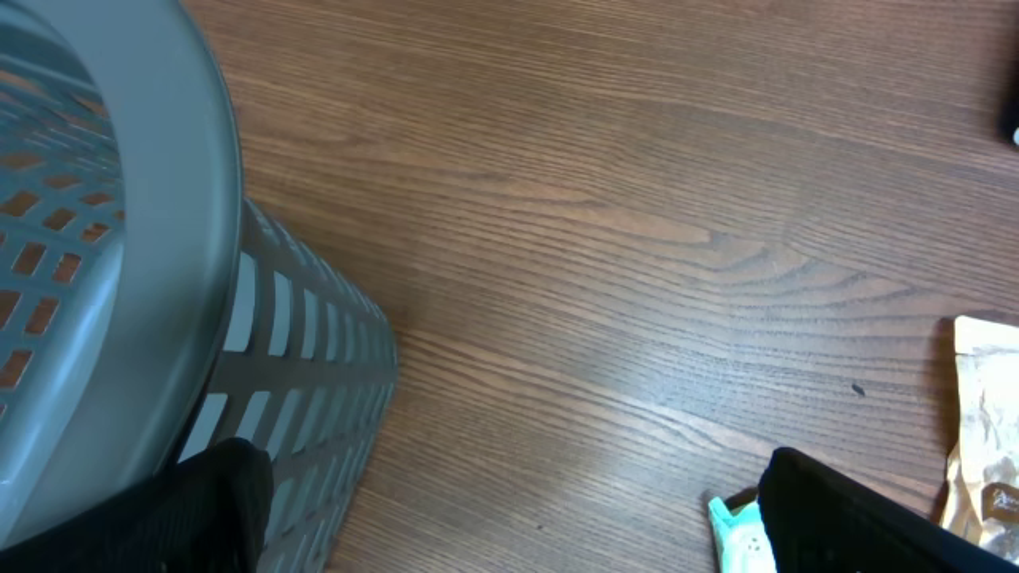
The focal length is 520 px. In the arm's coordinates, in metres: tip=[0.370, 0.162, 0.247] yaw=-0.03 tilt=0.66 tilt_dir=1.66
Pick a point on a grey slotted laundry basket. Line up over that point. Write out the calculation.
Grey slotted laundry basket: pixel (171, 303)
Going straight down, the gripper lands at: (543, 415)
Offset right in the image ≈ -0.053 m
Offset up in the image ≈ 0.027 m
Image right, in the arm's axes = (cos(yaw), sin(yaw)) = (cos(-0.03), sin(-0.03)) = (1.000, -0.030)
Image up, in the arm's axes = (-sin(yaw), cos(yaw)) = (0.030, 1.000)
Move = offset right × image right + offset up × image up = -0.053 × (1.000, -0.030) + 0.027 × (0.030, 1.000) = (-0.052, 0.029) m
New position = tip + move = (0.370, 0.162) + (-0.052, 0.029) = (0.318, 0.191) m
Distance to move = √((-0.052)² + 0.029²) = 0.060 m
Lined up already (within 0.02 m)? 0.060 ≥ 0.02, so no
